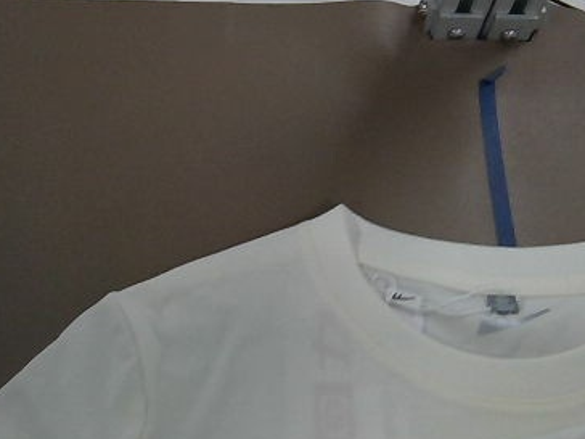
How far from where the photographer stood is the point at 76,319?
377mm

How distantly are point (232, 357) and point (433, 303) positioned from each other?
10.9 centimetres

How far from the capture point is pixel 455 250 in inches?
16.19

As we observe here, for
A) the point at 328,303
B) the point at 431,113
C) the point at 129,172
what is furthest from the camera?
the point at 431,113

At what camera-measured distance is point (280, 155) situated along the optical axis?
432 millimetres

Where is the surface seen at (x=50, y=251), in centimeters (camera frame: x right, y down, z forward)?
(-13.1, 1.8, 39.6)

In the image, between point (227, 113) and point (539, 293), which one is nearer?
point (539, 293)

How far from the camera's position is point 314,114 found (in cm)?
44.6

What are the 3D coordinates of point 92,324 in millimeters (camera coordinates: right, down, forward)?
(-102, 54, 376)

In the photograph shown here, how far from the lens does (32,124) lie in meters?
0.430

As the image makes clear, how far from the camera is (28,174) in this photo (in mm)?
415

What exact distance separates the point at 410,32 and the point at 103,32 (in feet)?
0.641

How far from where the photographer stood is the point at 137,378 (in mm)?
366

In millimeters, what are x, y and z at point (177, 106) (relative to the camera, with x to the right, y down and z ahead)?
(-69, -68, 442)

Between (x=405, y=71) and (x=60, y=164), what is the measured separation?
0.711 ft

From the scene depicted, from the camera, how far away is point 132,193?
1.360ft

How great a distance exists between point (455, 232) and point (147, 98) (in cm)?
19.6

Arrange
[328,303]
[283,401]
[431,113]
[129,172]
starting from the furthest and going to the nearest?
[431,113] → [129,172] → [328,303] → [283,401]

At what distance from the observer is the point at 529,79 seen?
0.466m

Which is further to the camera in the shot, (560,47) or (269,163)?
(560,47)

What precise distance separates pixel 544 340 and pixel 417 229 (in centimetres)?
8.6

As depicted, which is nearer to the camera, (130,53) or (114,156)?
(114,156)

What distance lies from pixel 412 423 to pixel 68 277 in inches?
7.51
